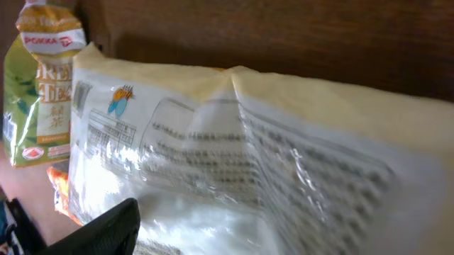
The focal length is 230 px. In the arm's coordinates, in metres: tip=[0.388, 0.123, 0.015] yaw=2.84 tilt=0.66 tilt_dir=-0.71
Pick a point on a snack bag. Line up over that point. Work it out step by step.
Snack bag: at (50, 42)
Where the gripper would land: (224, 210)
Gap right in the image ≈ -0.174 m
Gap up in the image ≈ 0.084 m
Image right, in the arm's axes = (cos(yaw), sin(yaw)) = (cos(2.84), sin(2.84)) = (-0.955, 0.297)
Image up, in the arm's axes = (-sin(yaw), cos(yaw)) = (-0.297, -0.955)
Move = gap right · image right + gap up · image up = -0.174 · (-0.955, 0.297) + 0.084 · (-0.297, -0.955) = (0.141, -0.132) m
New position = tip + move = (0.388, 0.123) + (0.141, -0.132) = (0.529, -0.009) m
Distance to move = √(0.141² + (-0.132)²) = 0.193 m
Already lined up (within 0.02 m)? 0.193 ≥ 0.02, so no
